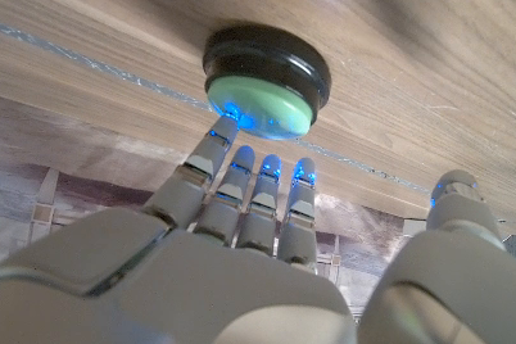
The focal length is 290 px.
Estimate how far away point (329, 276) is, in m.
0.709
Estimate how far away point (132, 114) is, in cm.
36.0
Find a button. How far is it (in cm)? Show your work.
Position in the image: (265, 78)
Opposite edges: (204, 50), (321, 109)
Size in pixels = √((321 - 204)² + (109 - 50)²) = 131 px
True size ≈ 7.3 cm
Depth = focal length · true size / size in pixels = 290 · 7.3 / 131 = 16.2 cm
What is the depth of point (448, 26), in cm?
13.1
